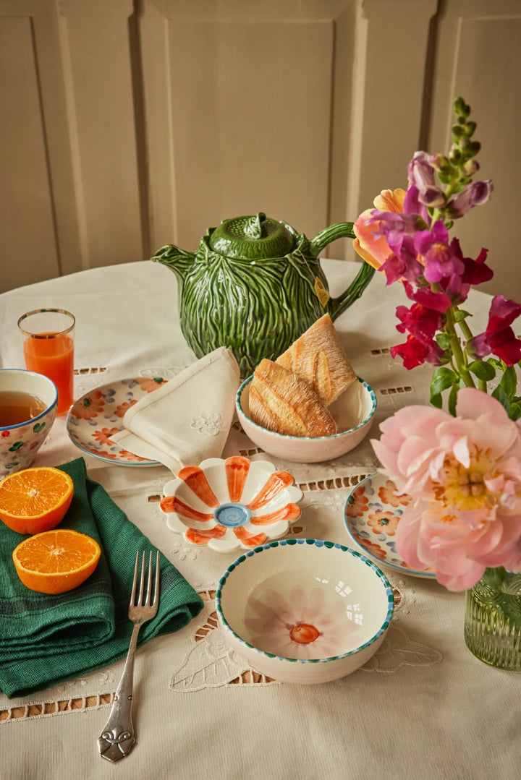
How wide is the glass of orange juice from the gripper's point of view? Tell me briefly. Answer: I'd say 5.6 cm.
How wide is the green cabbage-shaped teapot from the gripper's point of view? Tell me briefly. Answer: I'd say 22.0 cm.
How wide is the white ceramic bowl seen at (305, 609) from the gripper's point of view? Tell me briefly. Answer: I'd say 14.7 cm.
